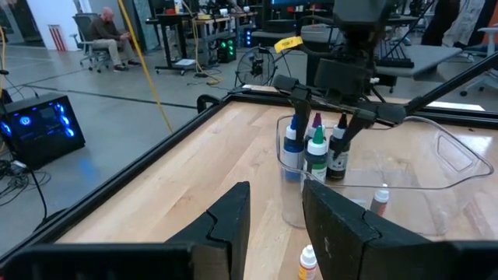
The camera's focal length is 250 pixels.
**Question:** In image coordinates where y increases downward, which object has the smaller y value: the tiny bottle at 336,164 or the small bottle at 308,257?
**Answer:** the tiny bottle

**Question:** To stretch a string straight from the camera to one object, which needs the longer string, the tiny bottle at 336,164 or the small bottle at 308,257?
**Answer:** the tiny bottle

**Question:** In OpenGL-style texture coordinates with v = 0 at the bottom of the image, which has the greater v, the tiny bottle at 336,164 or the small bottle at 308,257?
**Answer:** the tiny bottle

